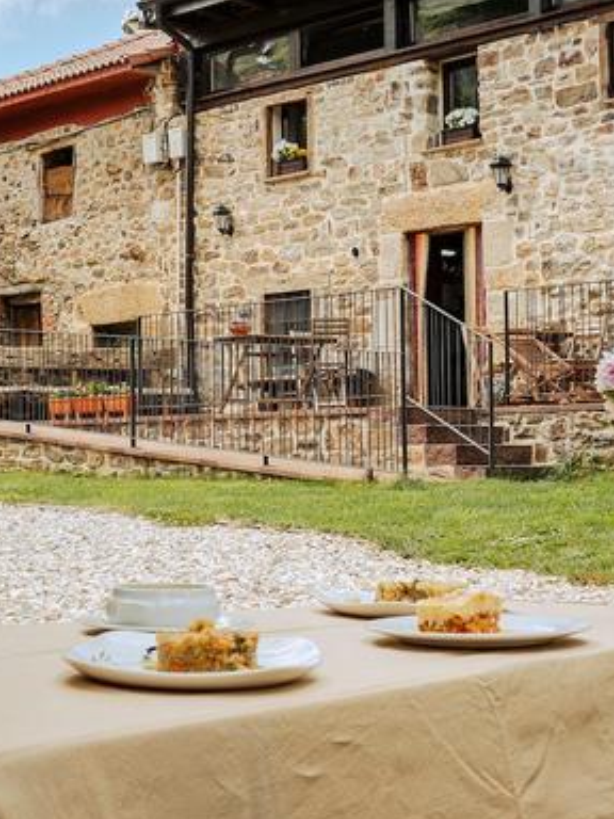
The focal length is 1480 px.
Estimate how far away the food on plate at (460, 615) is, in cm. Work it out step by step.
Endpoints: (416, 612), (504, 612)
True size ≈ 15.4 cm
Apparent size = 504 − 416 = 88 px
Depth = focal length × true size / apparent size = 1480 × 15.4 / 88 = 259.0 cm
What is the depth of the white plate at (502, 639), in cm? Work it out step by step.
Endpoints: (376, 635), (586, 626)
True size ≈ 36.1 cm
Apparent size = √((586 − 376)² + (635 − 626)²) = 210 px
Depth = focal length × true size / apparent size = 1480 × 36.1 / 210 = 254.4 cm
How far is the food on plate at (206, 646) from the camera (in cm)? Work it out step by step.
Endpoints: (154, 646), (257, 646)
True size ≈ 15.0 cm
Apparent size = 257 − 154 = 103 px
Depth = focal length × true size / apparent size = 1480 × 15.0 / 103 = 215.5 cm
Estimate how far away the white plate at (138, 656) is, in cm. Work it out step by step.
Endpoints: (65, 659), (318, 667)
True size ≈ 37.2 cm
Apparent size = √((318 − 65)² + (667 − 659)²) = 253 px
Depth = focal length × true size / apparent size = 1480 × 37.2 / 253 = 217.6 cm
